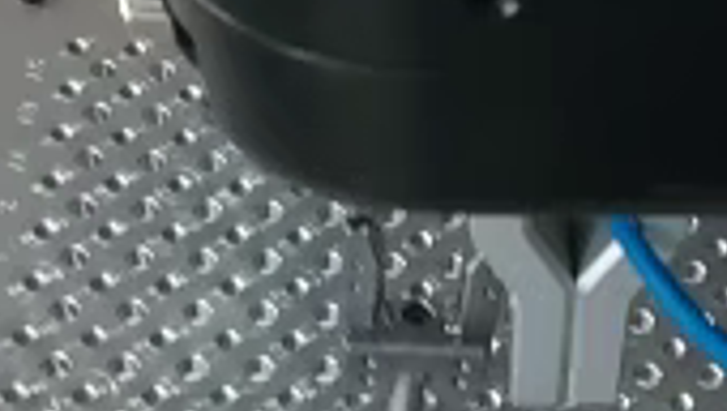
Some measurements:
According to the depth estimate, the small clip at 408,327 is 259 millimetres from the camera.
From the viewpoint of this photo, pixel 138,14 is 484 millimetres away.
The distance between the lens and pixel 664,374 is 396 millimetres.
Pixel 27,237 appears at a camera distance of 423 millimetres.
